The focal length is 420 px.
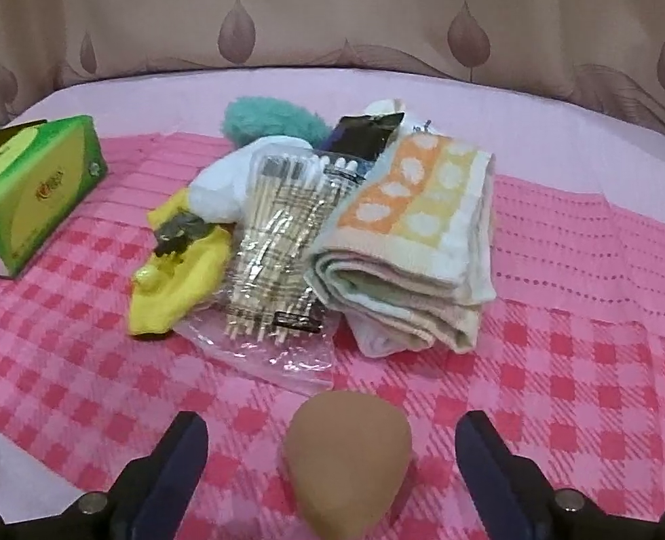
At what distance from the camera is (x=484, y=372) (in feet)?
0.544

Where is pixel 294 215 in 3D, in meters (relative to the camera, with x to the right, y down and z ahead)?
(-0.017, -0.025, 0.191)

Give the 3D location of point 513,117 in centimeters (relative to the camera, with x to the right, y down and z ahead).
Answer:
(17.5, -15.2, 36.5)

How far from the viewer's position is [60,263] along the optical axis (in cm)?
22.6

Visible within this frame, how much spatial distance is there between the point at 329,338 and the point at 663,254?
239 millimetres

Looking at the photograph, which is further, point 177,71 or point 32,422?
point 177,71

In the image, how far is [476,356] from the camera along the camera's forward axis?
0.564 ft

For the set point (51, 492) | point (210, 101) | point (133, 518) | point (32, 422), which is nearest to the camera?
point (133, 518)

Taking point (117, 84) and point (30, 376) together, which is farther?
point (117, 84)

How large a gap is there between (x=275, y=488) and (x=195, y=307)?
0.088m

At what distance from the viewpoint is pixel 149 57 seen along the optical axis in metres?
0.531

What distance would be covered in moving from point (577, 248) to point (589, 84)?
0.934ft

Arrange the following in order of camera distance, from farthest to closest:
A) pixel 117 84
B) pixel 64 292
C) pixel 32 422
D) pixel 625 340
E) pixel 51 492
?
pixel 117 84, pixel 64 292, pixel 625 340, pixel 32 422, pixel 51 492

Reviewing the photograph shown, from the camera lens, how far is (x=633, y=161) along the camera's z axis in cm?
31.9

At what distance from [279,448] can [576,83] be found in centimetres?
46.8

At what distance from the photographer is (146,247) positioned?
234mm

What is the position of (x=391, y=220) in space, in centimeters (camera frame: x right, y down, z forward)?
(2.2, -1.9, 15.7)

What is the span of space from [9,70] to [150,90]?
335 mm

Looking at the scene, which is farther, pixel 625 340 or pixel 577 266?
pixel 577 266

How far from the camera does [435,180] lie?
0.185 metres

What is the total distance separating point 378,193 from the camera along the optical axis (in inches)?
6.81

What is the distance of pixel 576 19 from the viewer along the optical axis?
333mm

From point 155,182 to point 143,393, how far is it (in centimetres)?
17.9
